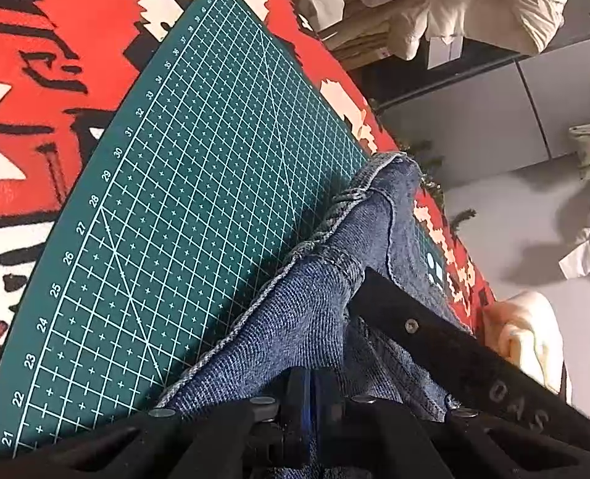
Between the jeans at (311, 311) and pixel (469, 175), the one that comes first in depth is the jeans at (311, 311).
The range from the camera to pixel (347, 236) is 18 centimetres.
From the lens, pixel (130, 319) is about 13 centimetres away.
Relative to the camera, pixel (20, 29) sits at a depth of 12 centimetres.
Pixel (65, 4) has a depth from the camera of 13 centimetres.
